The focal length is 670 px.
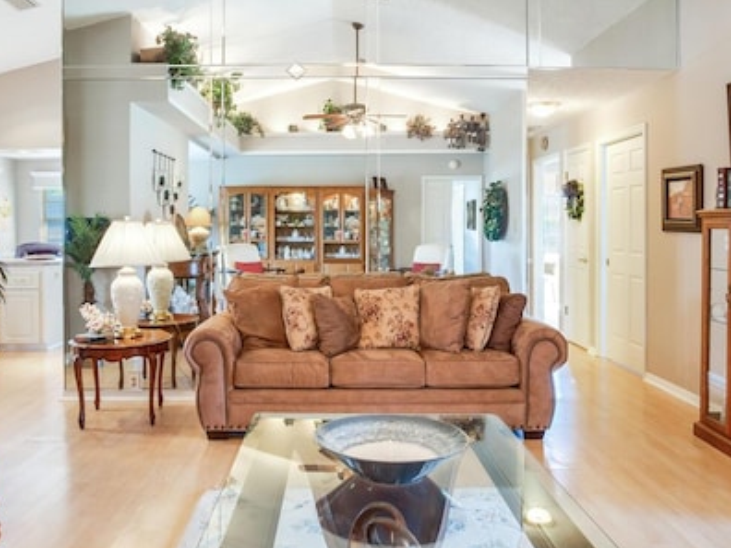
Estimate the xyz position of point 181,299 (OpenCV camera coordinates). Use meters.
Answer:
(-1.37, 0.19, 4.92)

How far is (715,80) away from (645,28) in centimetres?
74

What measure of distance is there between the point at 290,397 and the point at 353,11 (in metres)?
2.95

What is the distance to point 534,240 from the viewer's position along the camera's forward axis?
732 centimetres

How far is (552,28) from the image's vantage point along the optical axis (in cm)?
497

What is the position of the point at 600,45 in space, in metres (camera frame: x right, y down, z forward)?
(1.76, -1.72, 4.99)

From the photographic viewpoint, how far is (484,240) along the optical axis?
17.2 ft

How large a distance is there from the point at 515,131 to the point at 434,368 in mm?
2167

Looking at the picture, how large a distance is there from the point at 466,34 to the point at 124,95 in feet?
8.48

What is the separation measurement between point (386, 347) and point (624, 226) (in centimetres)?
288

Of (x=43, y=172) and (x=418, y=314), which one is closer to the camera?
(x=418, y=314)

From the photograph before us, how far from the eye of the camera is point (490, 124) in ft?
16.9

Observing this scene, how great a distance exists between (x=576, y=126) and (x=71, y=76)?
470cm

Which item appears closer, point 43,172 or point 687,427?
point 687,427

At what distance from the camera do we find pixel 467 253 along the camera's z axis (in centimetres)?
531

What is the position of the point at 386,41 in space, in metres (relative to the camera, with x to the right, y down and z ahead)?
(0.16, -1.76, 4.95)

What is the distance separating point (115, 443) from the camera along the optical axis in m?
3.83

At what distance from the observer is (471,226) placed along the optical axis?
528 centimetres

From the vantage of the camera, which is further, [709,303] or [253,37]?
[253,37]

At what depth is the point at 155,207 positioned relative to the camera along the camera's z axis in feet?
16.2

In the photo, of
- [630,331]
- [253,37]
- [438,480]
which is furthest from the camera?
[630,331]

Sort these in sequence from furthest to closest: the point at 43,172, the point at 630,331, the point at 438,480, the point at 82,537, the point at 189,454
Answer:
the point at 43,172 → the point at 630,331 → the point at 189,454 → the point at 82,537 → the point at 438,480

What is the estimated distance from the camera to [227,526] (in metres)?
1.81
